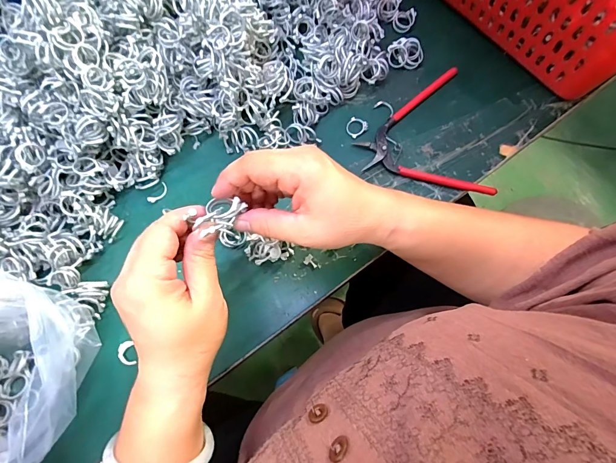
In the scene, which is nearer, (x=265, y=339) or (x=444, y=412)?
(x=444, y=412)

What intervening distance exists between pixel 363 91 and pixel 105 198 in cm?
31.1

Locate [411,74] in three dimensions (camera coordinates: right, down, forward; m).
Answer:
(0.121, -0.184, 0.410)

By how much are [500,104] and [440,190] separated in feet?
0.423

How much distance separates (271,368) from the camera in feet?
3.267

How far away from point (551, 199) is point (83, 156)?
3.939ft

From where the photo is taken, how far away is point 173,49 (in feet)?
1.173

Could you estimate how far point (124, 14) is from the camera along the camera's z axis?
343 mm

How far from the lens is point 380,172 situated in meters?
0.371

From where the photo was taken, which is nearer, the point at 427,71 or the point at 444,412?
the point at 444,412

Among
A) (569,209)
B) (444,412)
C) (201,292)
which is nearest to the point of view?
(444,412)

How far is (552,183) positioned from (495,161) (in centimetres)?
95.4

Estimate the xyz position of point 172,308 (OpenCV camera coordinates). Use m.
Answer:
(-0.079, 0.045, 0.205)

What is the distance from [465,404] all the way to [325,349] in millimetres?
233

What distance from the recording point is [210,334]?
222 millimetres

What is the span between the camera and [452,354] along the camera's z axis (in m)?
0.187

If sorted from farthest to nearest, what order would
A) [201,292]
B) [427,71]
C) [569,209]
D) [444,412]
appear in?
[569,209] > [427,71] > [201,292] > [444,412]

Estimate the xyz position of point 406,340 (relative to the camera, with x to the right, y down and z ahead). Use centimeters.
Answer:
(6.0, 6.6, 21.1)

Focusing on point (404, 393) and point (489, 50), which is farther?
point (489, 50)

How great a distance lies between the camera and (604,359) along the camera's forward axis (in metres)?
0.157

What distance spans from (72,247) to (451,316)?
0.338 m

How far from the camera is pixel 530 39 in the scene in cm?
36.5

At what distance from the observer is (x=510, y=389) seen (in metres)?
0.160
